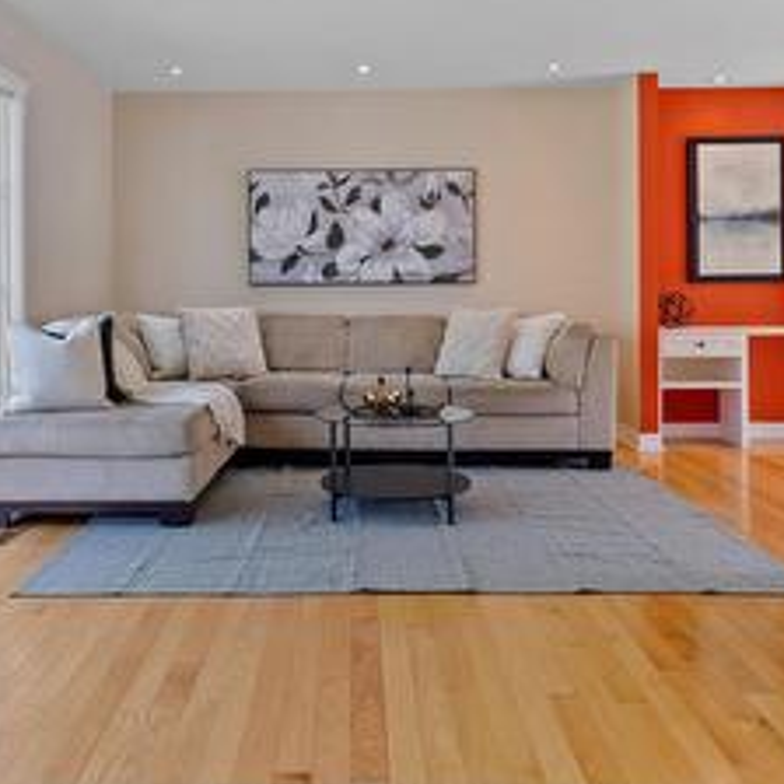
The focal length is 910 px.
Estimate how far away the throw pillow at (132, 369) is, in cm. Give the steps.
Opposite edges: (114, 333), (143, 393)
Actual span ~ 35.8 cm
Span in the image = sqrt((143 - 114)**2 + (393 - 333)**2) = 67 px
Distance from the camera = focal length * actual span / span in the image = 910 * 35.8 / 67 = 486.2 cm
